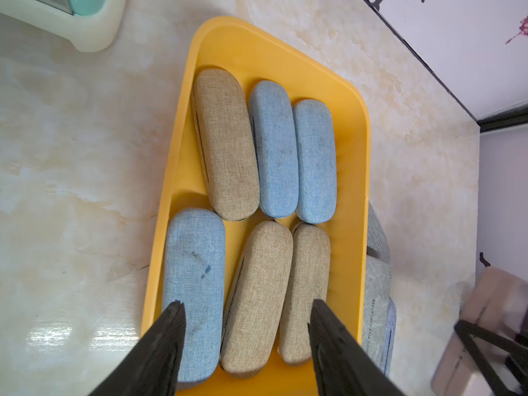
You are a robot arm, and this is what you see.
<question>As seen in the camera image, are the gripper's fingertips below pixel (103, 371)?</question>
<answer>no</answer>
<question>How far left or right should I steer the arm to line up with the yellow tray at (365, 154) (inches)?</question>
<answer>6.2 inches right</answer>
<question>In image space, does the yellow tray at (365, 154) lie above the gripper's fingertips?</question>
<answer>yes</answer>
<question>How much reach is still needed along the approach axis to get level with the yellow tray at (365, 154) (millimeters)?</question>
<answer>213 millimeters</answer>
